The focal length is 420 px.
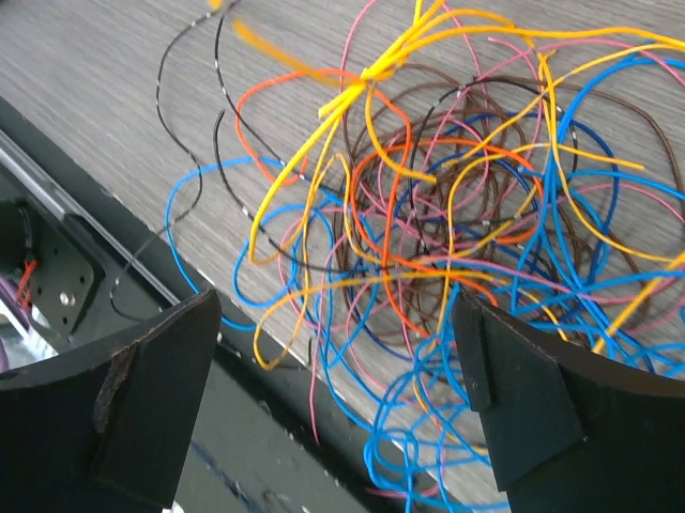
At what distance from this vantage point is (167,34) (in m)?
0.291

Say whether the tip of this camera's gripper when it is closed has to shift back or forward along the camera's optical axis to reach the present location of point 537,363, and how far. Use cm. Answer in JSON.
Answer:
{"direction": "back", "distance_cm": 5.9}

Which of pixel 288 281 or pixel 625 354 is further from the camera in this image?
pixel 288 281

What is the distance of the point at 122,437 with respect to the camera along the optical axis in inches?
3.42

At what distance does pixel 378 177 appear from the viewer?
8.53 inches

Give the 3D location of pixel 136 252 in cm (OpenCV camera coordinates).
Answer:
(-15.7, -0.3, 31.5)

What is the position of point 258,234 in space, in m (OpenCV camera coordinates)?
(-0.053, -0.013, 0.261)

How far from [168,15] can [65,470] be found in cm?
31.0

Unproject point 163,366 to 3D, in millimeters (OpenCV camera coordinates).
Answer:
(-46, 28, 106)

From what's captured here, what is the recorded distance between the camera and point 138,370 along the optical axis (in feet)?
0.306

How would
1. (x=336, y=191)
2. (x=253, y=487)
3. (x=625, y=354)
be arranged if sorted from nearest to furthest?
(x=625, y=354) < (x=336, y=191) < (x=253, y=487)

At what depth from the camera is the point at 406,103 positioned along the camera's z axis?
21.9cm

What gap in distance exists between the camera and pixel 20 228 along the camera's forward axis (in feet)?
1.097

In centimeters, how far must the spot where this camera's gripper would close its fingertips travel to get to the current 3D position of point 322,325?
9.6

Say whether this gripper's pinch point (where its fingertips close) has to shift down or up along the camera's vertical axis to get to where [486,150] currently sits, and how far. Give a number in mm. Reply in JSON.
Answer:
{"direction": "up", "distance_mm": 66}

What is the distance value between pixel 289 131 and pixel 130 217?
15.3cm

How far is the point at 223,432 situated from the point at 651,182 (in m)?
0.274

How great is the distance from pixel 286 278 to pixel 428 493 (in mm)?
143

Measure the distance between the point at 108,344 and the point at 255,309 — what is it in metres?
0.170

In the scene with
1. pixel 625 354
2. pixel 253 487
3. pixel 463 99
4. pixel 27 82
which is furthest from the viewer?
pixel 27 82

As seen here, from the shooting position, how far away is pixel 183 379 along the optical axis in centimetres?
11.8

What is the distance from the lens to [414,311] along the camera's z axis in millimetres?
217

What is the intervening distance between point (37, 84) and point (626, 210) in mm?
442

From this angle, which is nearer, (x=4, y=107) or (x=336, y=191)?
(x=336, y=191)

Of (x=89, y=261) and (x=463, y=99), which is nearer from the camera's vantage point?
(x=463, y=99)

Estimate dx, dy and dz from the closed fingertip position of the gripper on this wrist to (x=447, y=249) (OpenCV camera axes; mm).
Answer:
(52, -21, 49)

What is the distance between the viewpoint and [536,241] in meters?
0.179
